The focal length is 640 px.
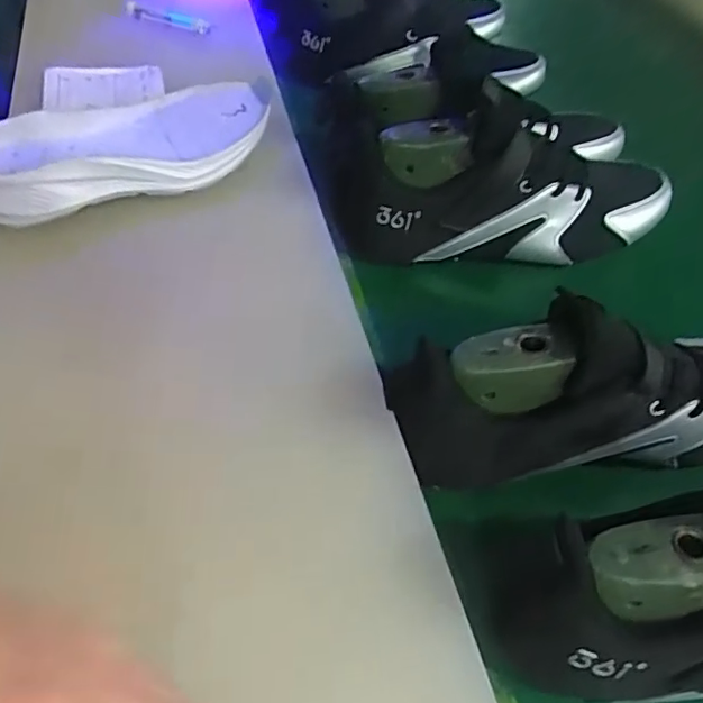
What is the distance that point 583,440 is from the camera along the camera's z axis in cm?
35.7

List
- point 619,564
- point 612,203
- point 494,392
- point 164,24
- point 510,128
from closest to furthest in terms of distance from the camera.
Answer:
point 619,564 → point 494,392 → point 510,128 → point 612,203 → point 164,24

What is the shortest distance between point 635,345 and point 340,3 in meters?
0.51

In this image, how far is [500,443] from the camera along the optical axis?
1.160 feet

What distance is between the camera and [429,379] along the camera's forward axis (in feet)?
1.13

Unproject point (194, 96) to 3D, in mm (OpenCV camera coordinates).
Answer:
(-126, -206, 513)

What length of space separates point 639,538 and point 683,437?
4.88 inches

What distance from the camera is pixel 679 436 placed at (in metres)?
0.37

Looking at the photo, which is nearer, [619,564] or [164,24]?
[619,564]

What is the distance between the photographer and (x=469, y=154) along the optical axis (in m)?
0.47

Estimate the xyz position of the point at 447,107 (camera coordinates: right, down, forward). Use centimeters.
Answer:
(7.4, -18.7, 48.8)

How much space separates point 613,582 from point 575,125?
1.382 ft

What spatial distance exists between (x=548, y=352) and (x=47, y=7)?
0.72 m

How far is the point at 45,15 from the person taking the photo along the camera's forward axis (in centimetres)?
73.5

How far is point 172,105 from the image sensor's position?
1.677ft

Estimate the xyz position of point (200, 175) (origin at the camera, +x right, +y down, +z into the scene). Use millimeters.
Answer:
(-111, -129, 468)

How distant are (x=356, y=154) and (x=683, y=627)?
366 millimetres

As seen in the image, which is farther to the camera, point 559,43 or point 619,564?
point 559,43

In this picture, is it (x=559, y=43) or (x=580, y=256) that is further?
(x=559, y=43)

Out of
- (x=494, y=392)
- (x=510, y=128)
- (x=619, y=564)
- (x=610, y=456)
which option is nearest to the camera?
(x=619, y=564)

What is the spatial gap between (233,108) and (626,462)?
1.277ft

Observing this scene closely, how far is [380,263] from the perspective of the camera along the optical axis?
0.51 meters

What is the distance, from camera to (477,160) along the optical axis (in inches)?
18.48
